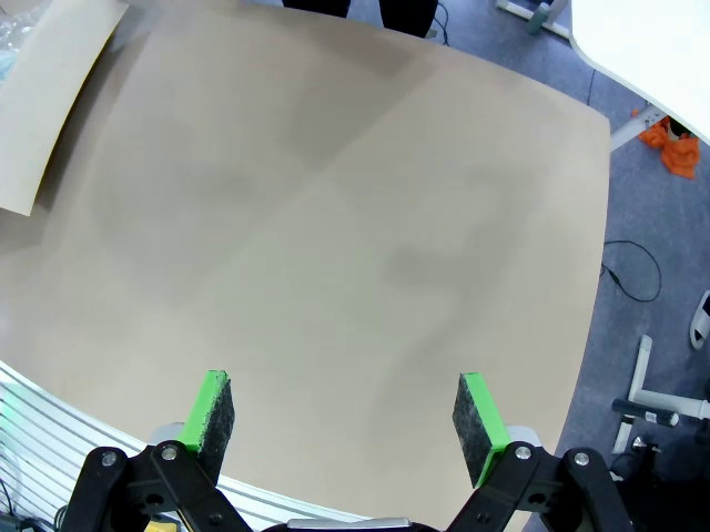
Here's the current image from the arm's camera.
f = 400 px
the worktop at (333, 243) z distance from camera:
43.8 centimeters
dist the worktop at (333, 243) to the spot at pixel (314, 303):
6.8 centimeters
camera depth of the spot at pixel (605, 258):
146.5 centimeters
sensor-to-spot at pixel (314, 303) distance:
43.0 centimeters
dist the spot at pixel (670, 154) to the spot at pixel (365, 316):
197.2 centimeters
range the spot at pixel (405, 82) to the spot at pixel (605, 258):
141.1 centimeters
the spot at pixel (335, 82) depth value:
46.3 centimeters
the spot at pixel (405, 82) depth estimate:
46.8 centimeters
